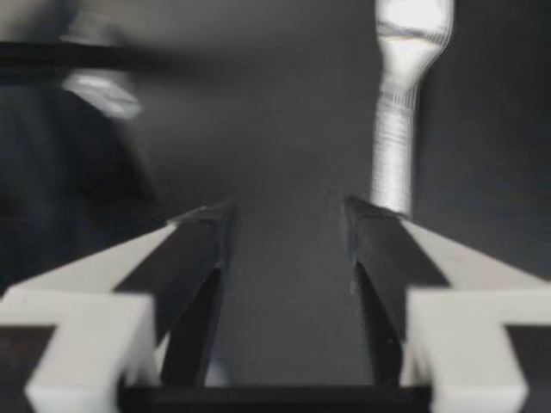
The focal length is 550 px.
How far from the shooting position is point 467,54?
8.55 inches

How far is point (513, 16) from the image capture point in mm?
204

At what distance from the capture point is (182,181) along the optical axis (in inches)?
13.56

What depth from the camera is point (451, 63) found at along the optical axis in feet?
0.73

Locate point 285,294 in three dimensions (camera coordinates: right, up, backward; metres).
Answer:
(0.007, -0.046, -0.311)

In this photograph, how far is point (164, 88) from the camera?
33.9 centimetres

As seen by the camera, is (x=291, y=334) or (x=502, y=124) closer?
(x=502, y=124)

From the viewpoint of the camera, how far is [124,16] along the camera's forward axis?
0.35m

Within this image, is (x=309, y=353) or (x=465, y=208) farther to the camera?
(x=309, y=353)

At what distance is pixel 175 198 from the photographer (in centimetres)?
35.3

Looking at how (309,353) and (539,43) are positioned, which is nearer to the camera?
(539,43)

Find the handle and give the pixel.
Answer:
[395,146]

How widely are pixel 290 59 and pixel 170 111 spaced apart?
9.9cm

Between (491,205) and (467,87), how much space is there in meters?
0.05

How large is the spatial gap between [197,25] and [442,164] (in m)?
0.16

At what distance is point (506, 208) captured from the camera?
22.3cm

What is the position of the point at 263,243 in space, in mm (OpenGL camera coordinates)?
(-5, -17, -312)

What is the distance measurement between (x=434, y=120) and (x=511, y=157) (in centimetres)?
3.5
